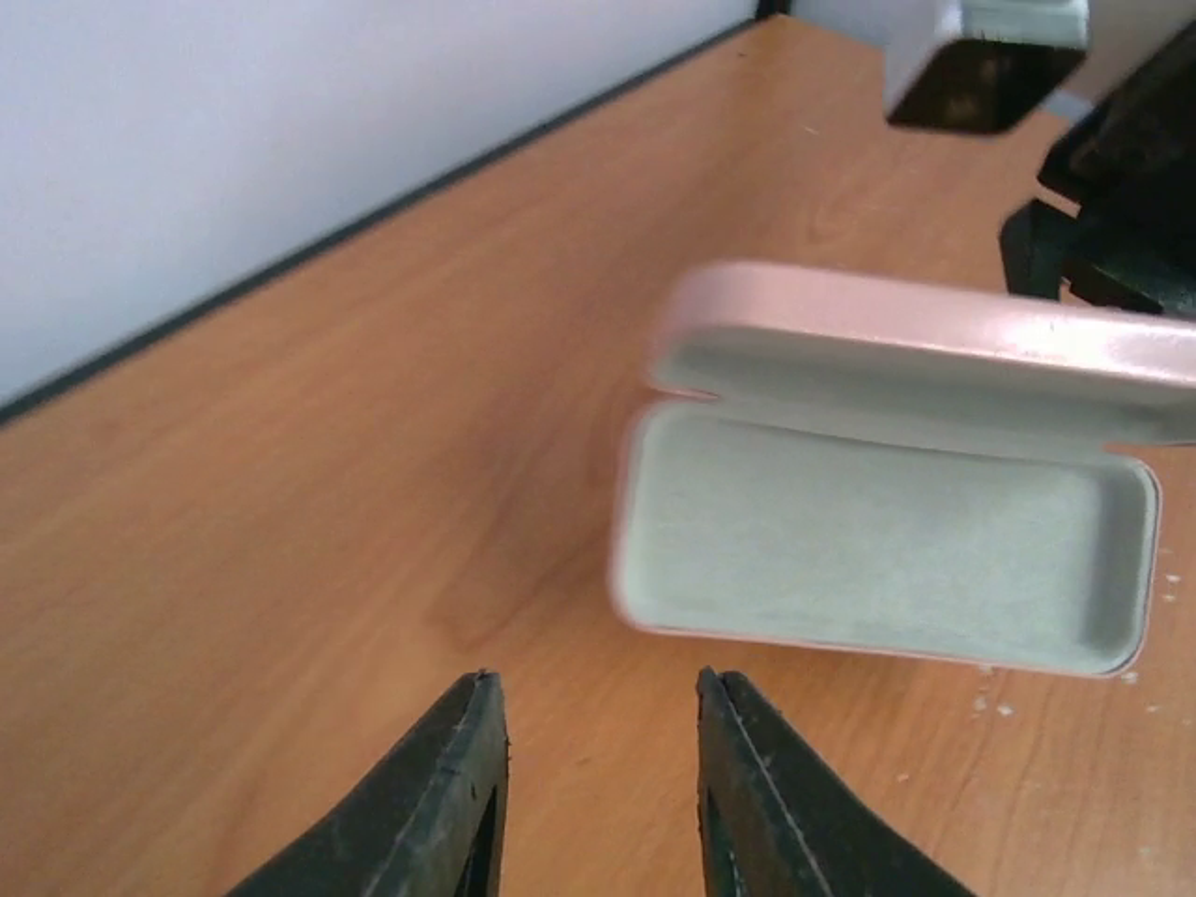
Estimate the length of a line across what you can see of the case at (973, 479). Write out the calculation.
Physical size ~ 16.3 cm
Edge pixels: (631, 437), (1159, 503)
Apparent size = sqrt((1159 - 631)**2 + (503 - 437)**2) = 532 px
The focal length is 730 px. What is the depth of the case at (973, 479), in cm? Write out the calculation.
Distance = focal length * physical size / apparent size = 730 * 16.3 / 532 = 22.4 cm
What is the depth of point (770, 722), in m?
0.076
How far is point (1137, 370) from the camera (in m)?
0.153
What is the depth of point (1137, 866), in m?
0.237
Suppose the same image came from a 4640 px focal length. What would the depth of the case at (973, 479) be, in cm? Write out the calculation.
Distance = focal length * physical size / apparent size = 4640 * 16.3 / 532 = 142.2 cm
